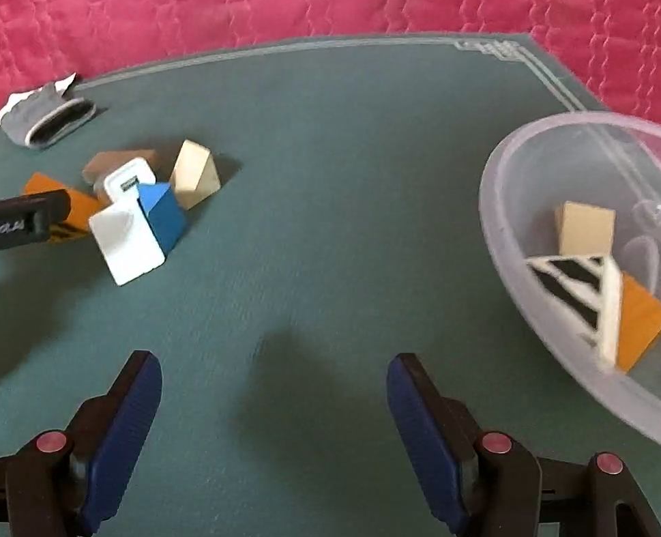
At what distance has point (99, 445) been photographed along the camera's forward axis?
0.221 ft

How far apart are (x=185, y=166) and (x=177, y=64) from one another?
1.020ft

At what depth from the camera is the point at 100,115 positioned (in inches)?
15.10

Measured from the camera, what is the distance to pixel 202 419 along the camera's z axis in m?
0.15

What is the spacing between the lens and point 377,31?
47.4cm

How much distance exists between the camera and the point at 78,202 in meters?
0.24

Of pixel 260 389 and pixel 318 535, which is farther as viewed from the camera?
pixel 260 389

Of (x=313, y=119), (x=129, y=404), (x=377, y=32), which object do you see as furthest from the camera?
(x=377, y=32)

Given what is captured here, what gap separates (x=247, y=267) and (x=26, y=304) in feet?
0.45

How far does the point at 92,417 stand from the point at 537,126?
0.835 ft

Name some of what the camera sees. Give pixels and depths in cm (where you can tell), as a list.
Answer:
- clear plastic bowl [544, 331]
- black-and-white striped wedge [578, 294]: 13.2 cm
- orange block [642, 318]
- cream cube [586, 227]: 18.7 cm

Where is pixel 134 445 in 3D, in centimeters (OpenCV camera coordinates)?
(-4.4, 4.2, 8.3)

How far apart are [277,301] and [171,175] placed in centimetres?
12.9

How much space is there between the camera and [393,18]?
46.0 centimetres

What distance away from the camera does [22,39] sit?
44.9 cm

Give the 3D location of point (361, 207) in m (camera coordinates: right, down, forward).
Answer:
(0.018, -0.034, 0.235)

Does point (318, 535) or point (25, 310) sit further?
point (25, 310)

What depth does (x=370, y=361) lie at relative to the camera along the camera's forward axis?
167mm
